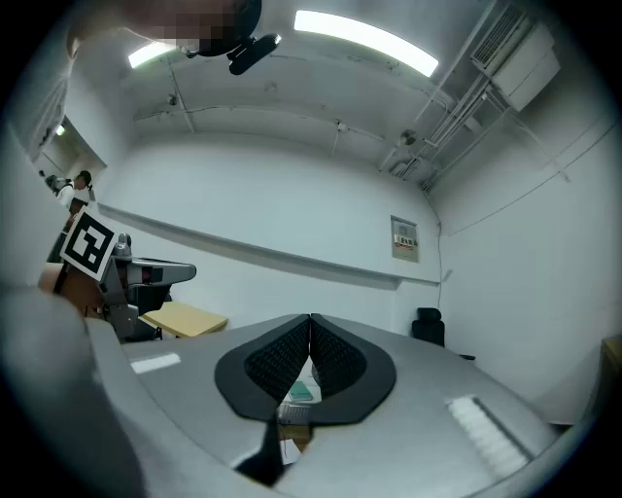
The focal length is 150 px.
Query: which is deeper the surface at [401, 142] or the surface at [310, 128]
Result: surface at [310, 128]
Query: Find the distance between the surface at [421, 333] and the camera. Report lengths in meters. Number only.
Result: 1.19
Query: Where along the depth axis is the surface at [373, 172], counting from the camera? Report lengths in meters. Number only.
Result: 1.87
